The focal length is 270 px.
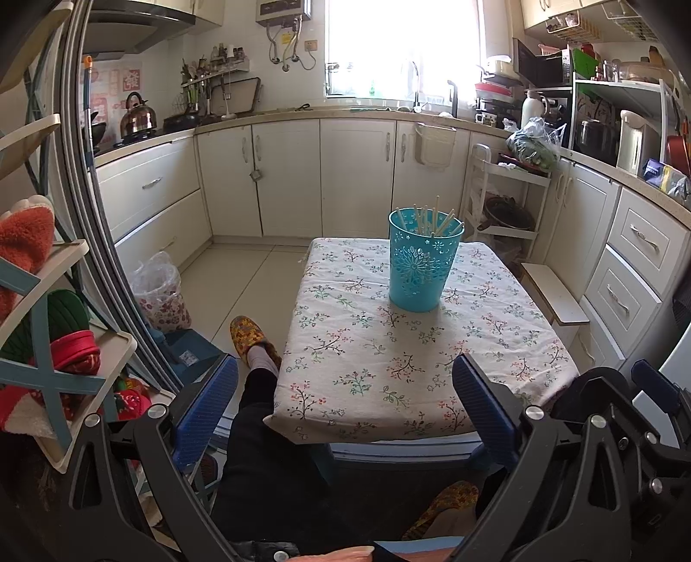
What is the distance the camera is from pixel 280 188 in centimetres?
133.5

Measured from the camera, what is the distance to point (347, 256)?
631 mm

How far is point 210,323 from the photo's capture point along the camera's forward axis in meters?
1.03

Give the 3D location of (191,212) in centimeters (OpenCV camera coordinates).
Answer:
(-86.9, -39.1, 130.1)

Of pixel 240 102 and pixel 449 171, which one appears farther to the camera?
pixel 240 102

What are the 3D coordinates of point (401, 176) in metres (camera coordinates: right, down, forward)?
(0.286, -0.521, 1.228)

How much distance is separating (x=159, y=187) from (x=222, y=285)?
1.983ft

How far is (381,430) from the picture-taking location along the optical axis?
0.976ft

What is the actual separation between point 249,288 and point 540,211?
4.806ft

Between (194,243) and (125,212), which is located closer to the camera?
(125,212)

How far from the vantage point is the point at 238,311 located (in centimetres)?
110.4

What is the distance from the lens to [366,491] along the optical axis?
0.52m

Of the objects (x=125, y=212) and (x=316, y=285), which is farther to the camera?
(x=125, y=212)

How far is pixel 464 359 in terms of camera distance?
100 mm

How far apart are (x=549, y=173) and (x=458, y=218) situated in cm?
56.8

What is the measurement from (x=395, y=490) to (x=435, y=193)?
1271 millimetres

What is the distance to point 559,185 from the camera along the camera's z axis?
81.5 centimetres

